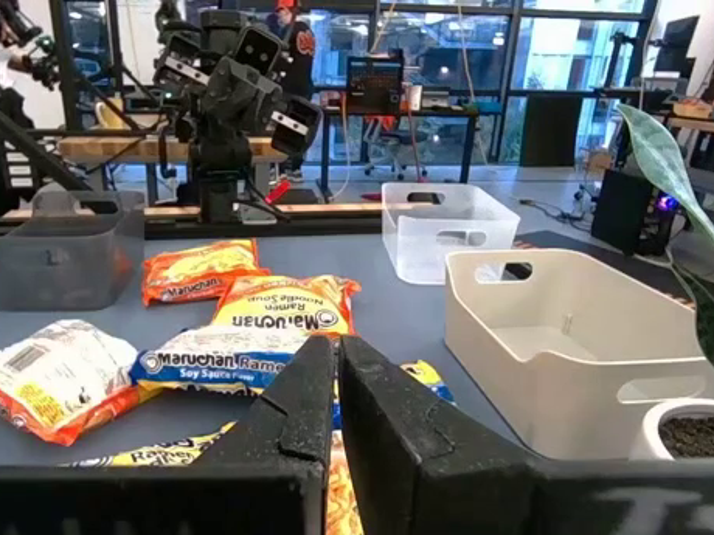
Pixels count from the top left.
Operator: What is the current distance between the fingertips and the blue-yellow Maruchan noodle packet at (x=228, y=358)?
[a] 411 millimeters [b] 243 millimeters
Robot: b
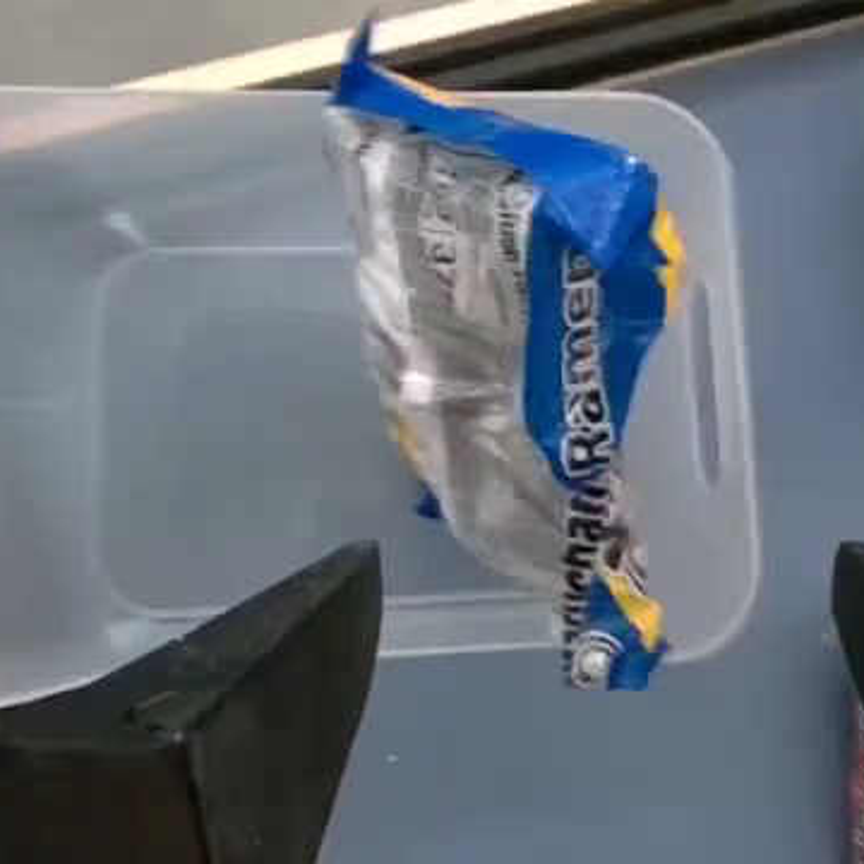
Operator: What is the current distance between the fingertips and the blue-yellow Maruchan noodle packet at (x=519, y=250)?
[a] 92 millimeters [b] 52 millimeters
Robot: b
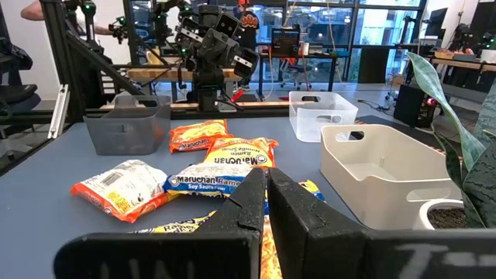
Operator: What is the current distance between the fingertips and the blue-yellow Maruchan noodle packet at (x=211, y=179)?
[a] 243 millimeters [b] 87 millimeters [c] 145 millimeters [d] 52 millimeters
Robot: a
